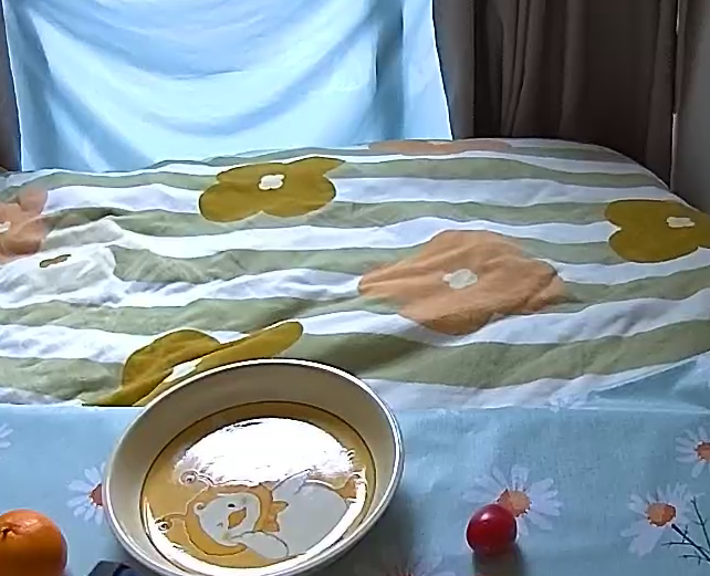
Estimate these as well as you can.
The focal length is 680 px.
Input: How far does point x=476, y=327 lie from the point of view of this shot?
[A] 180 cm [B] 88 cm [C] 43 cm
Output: [B] 88 cm
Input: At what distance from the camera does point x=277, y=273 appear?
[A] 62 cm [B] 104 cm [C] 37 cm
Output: [B] 104 cm
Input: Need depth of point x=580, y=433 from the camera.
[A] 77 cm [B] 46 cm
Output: [B] 46 cm
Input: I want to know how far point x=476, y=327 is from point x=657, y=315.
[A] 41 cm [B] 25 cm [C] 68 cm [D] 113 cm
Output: [B] 25 cm
